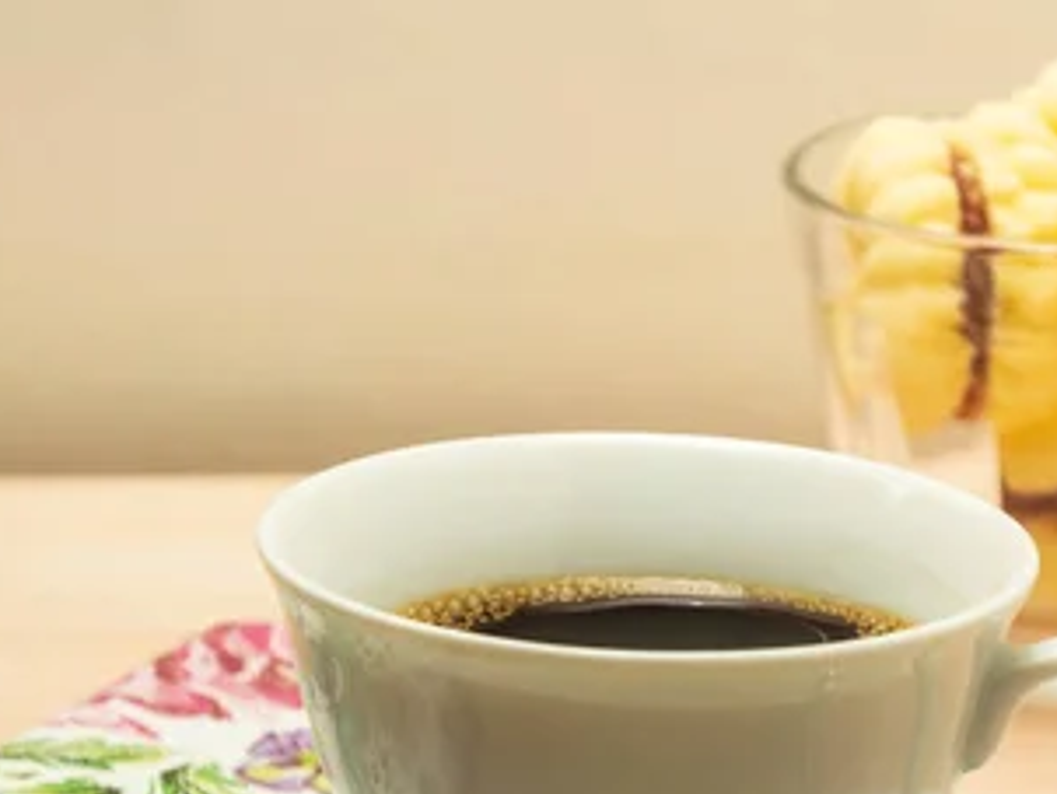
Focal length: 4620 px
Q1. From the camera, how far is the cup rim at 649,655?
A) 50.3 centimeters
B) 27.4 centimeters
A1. A)

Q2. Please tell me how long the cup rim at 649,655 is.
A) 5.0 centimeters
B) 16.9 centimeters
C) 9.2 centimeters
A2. C)

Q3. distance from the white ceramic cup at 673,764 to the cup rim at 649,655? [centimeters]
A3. 1.4 centimeters

